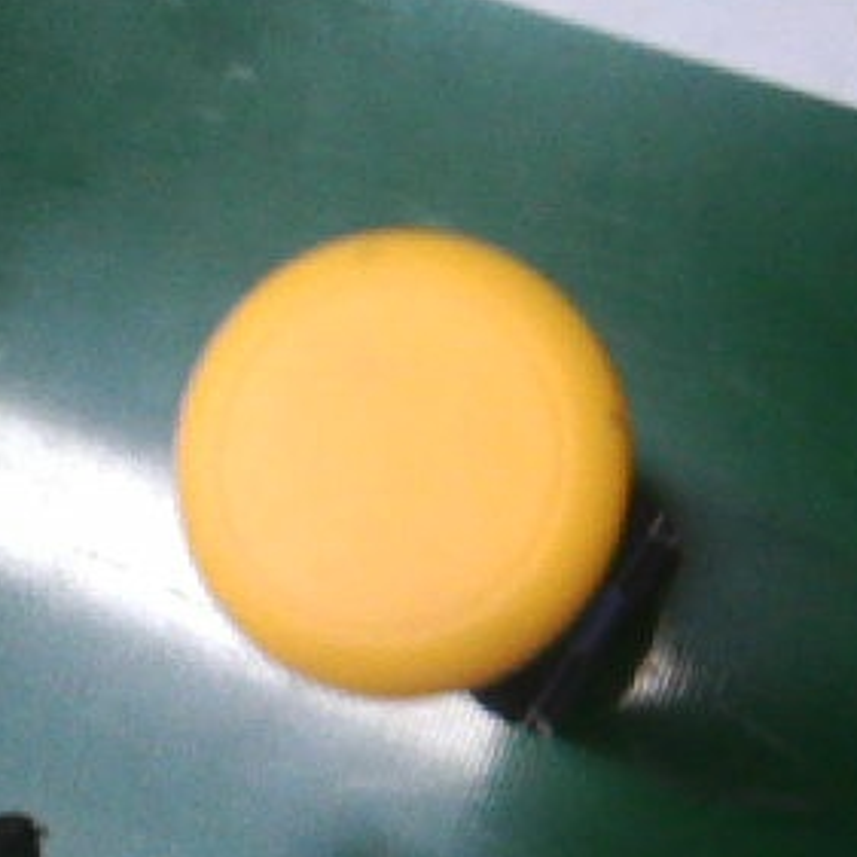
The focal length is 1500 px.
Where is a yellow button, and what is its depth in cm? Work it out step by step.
Pixel: (407, 452)
Edge pixels: (404, 230), (404, 693)
Apparent span = 693 - 230 = 463 px
Actual span ≈ 3.6 cm
Distance = focal length * actual span / apparent span = 1500 * 3.6 / 463 = 11.7 cm
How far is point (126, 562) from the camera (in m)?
0.20
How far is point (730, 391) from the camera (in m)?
0.20
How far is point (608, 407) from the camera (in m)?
0.12
